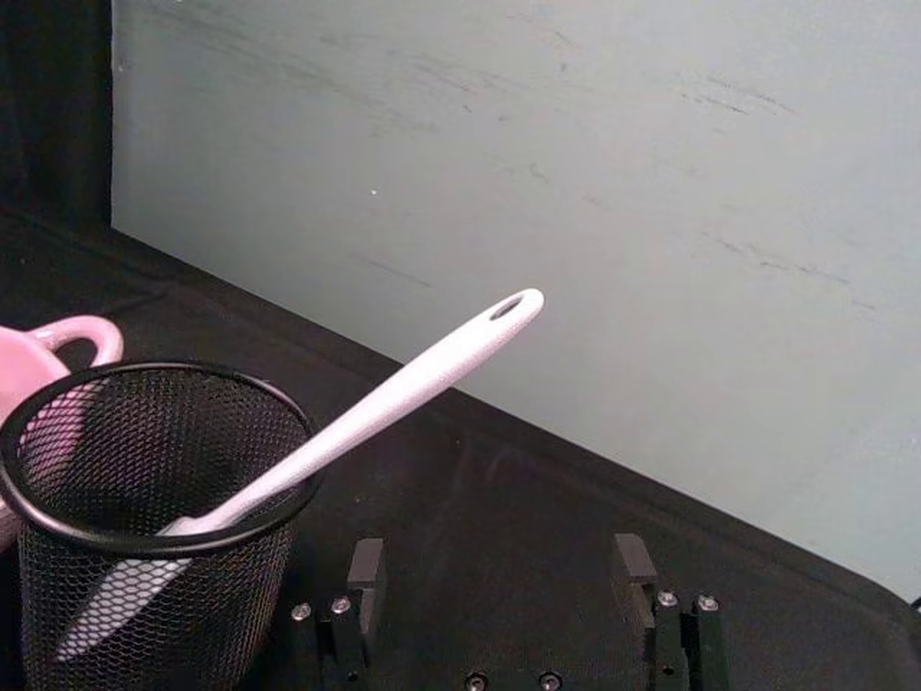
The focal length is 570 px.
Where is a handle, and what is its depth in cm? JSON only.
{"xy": [471, 344], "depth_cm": 16.0}
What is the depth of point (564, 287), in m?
0.710
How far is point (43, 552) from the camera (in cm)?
15.2
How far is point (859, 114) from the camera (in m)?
0.560
